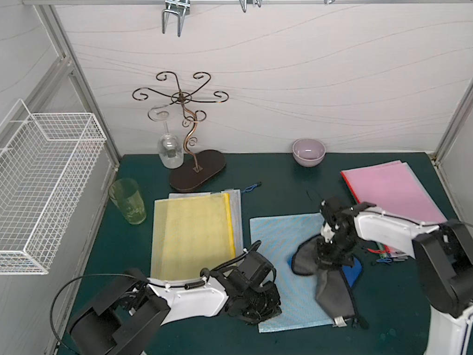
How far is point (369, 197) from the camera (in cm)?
112.2
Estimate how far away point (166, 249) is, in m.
0.997
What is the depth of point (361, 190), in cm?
114.1
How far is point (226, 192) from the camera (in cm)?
113.8
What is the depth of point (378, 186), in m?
1.153
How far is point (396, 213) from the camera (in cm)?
66.7
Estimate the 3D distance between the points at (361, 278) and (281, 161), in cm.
48.1
